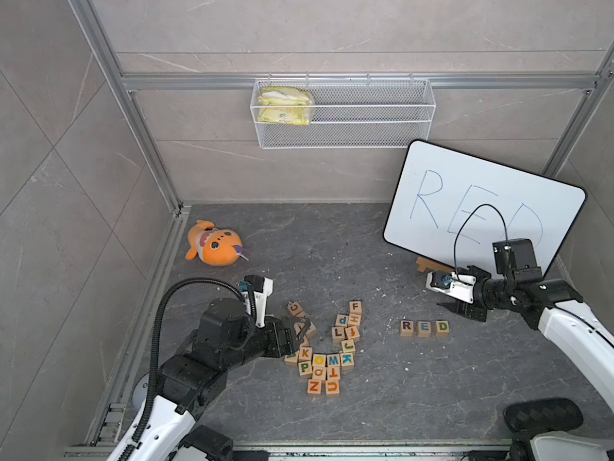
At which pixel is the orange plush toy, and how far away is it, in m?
(212, 245), 1.014 m
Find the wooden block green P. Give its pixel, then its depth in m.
(305, 368), 0.862 m
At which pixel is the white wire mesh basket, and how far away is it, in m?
(282, 121), 0.881 m
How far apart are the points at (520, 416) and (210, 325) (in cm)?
66.9
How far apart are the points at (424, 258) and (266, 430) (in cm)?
57.5
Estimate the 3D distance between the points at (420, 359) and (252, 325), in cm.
44.8
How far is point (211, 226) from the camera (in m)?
1.155
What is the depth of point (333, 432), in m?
0.803
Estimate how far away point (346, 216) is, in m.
1.206
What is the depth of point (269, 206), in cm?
123.5
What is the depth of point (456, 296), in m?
0.721
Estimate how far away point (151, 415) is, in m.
0.487
